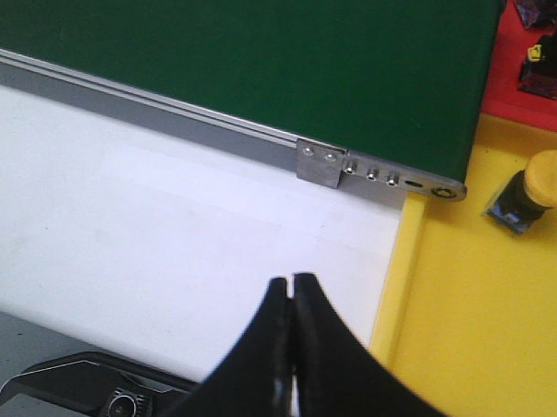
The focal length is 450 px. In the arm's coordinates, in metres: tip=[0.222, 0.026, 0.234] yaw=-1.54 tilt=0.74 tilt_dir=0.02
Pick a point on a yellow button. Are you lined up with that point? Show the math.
Yellow button: pixel (555, 177)
Where the gripper would land if it went straight down: (296, 349)
Gap right in the image: about 0.160 m
Gap up in the image: about 0.094 m
Image right, in the arm's axes = (cos(yaw), sin(yaw)) = (cos(-1.54), sin(-1.54)) = (0.031, -1.000)
Image up, in the arm's axes = (-sin(yaw), cos(yaw)) = (1.000, 0.031)
Move = gap right * image right + gap up * image up = 0.160 * (0.031, -1.000) + 0.094 * (1.000, 0.031) = (0.099, -0.157) m
Goal = tip + move = (0.222, 0.026) + (0.099, -0.157) = (0.321, -0.131) m
Length of the move = sqrt(0.099^2 + (-0.157)^2) = 0.186 m
Lined up (within 0.02 m)? 0.186 >= 0.02, so no
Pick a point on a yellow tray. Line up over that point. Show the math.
Yellow tray: pixel (481, 329)
Where the gripper would land if it went straight down: (296, 349)
Gap right in the image: about 0.130 m
Gap up in the image: about 0.012 m
Image right, in the arm's axes = (cos(yaw), sin(yaw)) = (cos(-1.54), sin(-1.54)) = (0.031, -1.000)
Image up, in the arm's axes = (-sin(yaw), cos(yaw)) = (1.000, 0.031)
Move = gap right * image right + gap up * image up = 0.130 * (0.031, -1.000) + 0.012 * (1.000, 0.031) = (0.016, -0.130) m
Goal = tip + move = (0.222, 0.026) + (0.016, -0.130) = (0.238, -0.104) m
Length of the move = sqrt(0.016^2 + (-0.130)^2) = 0.131 m
Already lined up (within 0.02 m)? 0.131 >= 0.02, so no
